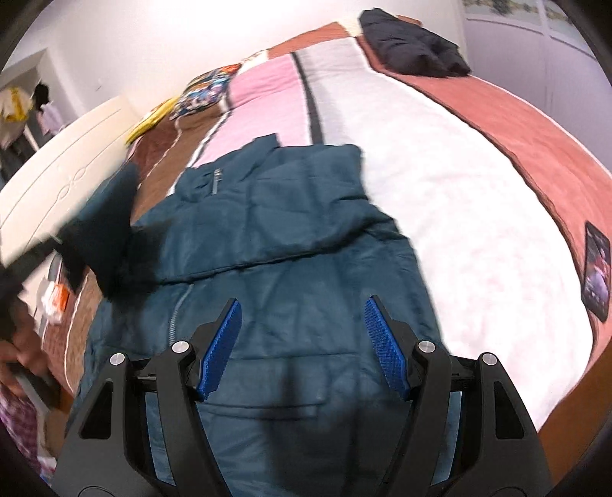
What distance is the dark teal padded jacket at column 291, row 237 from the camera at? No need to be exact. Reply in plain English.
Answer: The camera is separated from the dark teal padded jacket at column 291, row 237 by 26 centimeters.
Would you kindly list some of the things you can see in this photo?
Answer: A jacket, a bed, a striped bed cover, a phone, gripper fingers and a person's hand
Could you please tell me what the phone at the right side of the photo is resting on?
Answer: The phone is resting on the bed.
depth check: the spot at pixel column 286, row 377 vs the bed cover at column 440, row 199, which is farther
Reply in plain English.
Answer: Between the spot at pixel column 286, row 377 and the bed cover at column 440, row 199, the one lying at greater depth is the bed cover at column 440, row 199.
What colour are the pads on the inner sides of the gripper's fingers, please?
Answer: Blue
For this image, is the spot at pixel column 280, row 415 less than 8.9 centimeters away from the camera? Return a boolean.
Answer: false
